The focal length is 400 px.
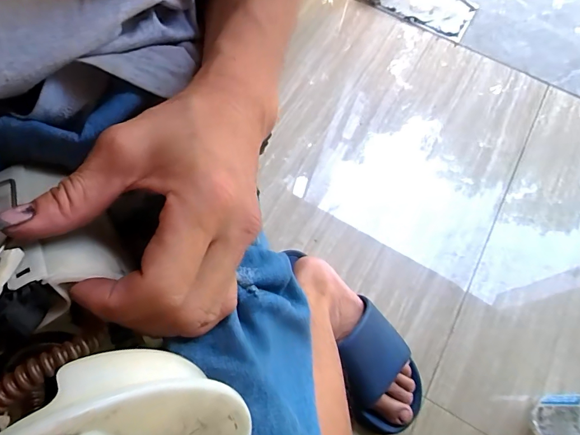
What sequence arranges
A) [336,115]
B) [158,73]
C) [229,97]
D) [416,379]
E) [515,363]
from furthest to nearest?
[336,115] > [515,363] > [416,379] > [158,73] > [229,97]

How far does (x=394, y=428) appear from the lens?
0.519 metres

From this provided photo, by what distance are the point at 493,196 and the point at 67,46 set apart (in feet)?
2.301

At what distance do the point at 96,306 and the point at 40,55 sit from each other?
0.492 feet

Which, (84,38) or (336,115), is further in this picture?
(336,115)

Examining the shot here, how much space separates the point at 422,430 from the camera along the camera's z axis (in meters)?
0.546

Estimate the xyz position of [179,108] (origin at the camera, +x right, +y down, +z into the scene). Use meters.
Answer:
(-0.055, -0.054, 0.194)

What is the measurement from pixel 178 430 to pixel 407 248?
1.872 ft

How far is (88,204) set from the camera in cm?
17.0

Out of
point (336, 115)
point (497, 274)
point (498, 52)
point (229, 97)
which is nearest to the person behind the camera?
point (229, 97)

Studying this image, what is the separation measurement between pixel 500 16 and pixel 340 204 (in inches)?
23.05

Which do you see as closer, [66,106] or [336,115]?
[66,106]

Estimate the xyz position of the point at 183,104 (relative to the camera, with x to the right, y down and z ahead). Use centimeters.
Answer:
(-5.4, -5.6, 19.7)

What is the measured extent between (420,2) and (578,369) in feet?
2.473

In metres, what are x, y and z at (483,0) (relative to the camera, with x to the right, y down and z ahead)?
(0.414, -0.471, 0.940)

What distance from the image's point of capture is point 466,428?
1.799 ft

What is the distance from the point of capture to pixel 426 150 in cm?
75.6

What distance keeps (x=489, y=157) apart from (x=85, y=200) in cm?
73.8

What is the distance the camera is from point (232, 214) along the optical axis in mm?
170

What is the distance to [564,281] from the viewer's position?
0.657 meters

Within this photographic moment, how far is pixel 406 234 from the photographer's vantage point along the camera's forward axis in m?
0.667

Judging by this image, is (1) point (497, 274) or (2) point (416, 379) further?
(1) point (497, 274)

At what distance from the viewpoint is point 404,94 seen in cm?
81.0
